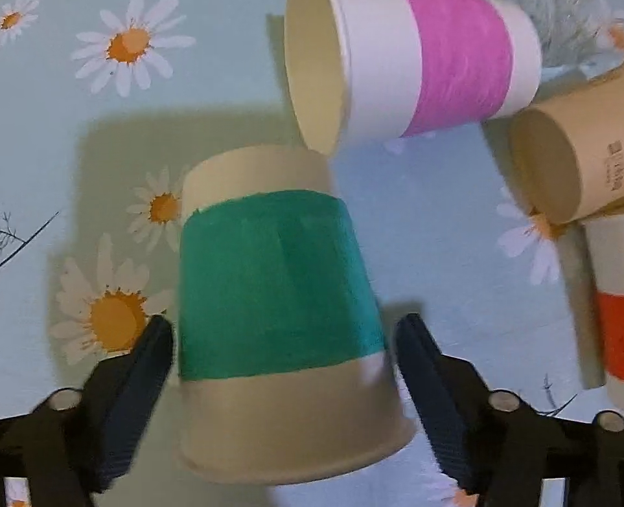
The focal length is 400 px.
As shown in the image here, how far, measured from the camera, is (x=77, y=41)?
0.165 m

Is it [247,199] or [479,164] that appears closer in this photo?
[247,199]

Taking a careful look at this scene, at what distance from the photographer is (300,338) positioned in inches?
3.73

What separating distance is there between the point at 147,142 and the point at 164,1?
83 mm

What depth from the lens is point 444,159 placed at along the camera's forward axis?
16.8 centimetres

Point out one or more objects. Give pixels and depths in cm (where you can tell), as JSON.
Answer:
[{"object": "brown cup", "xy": [610, 137], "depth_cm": 11.7}, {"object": "teal band", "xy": [280, 305]}]

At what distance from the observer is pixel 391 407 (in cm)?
10.0

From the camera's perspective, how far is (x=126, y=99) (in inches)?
6.42

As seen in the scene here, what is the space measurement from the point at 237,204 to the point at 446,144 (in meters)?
0.108

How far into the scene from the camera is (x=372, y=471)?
6.01 inches

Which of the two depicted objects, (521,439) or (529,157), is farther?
(529,157)

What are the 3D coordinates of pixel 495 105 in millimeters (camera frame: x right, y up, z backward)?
(71, 55, -133)

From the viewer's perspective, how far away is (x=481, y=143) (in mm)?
169

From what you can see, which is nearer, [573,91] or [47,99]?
[573,91]

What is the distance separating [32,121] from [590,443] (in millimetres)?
249

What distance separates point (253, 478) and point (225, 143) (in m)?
0.131

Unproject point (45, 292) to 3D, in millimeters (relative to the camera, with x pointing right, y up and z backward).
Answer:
(-120, -20, -152)

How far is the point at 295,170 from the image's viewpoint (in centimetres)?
11.2
